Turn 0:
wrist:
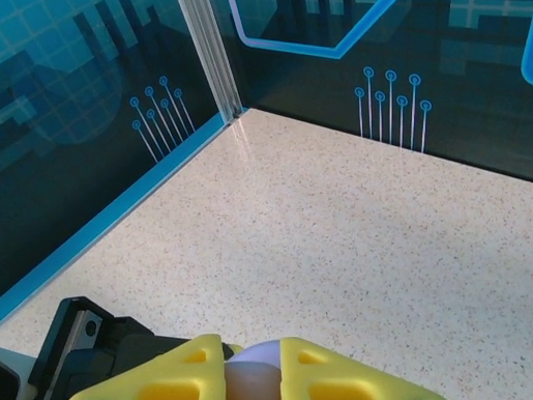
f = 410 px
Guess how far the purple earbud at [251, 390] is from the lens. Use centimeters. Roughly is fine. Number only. 8
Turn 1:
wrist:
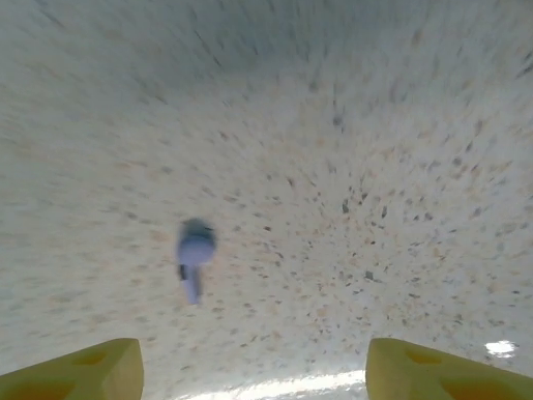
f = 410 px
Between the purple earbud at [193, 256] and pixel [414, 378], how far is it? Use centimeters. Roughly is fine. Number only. 12
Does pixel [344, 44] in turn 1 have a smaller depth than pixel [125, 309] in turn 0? yes
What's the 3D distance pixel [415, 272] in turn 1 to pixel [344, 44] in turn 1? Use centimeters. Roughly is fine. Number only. 10
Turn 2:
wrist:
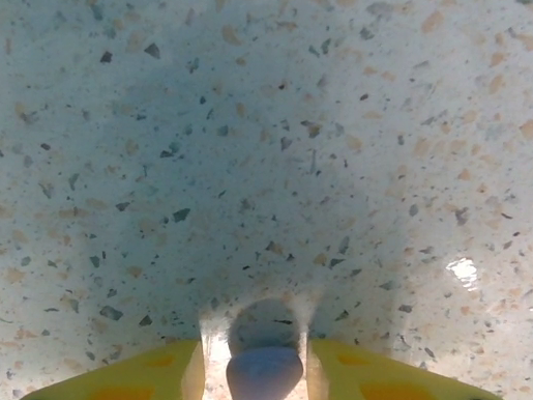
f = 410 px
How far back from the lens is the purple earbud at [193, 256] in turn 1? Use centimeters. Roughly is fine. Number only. 17
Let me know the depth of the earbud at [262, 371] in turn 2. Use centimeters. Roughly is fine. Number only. 8
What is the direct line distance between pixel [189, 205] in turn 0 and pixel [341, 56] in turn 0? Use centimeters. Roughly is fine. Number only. 35
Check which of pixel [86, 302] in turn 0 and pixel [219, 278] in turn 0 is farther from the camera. pixel [219, 278] in turn 0
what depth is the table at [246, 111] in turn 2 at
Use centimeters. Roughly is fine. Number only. 8
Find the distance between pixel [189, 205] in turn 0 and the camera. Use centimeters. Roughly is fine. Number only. 70
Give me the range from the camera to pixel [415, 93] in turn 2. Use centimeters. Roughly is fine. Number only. 8
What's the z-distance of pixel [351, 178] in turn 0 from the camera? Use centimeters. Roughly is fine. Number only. 66
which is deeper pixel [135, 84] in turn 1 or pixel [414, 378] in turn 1 pixel [135, 84] in turn 1
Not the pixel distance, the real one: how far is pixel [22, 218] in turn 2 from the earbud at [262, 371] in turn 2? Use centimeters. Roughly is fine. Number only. 6
